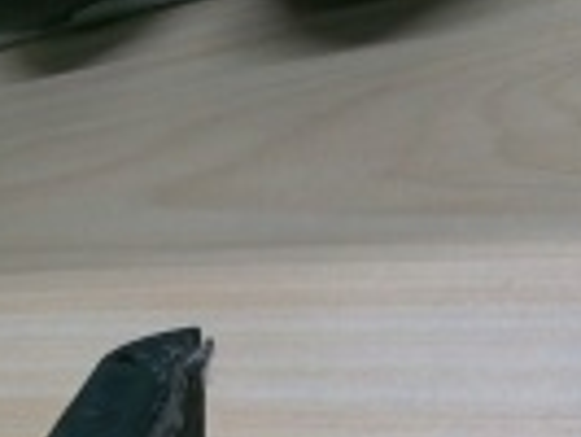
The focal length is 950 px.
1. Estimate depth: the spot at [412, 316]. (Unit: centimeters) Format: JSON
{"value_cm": 15.8}
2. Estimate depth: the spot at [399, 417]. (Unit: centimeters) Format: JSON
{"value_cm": 14.5}
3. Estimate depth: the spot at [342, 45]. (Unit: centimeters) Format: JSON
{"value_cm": 22.4}
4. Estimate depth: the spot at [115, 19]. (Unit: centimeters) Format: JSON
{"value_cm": 28.7}
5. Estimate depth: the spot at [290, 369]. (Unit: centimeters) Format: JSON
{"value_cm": 16.2}
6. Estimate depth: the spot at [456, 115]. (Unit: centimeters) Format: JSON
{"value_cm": 18.9}
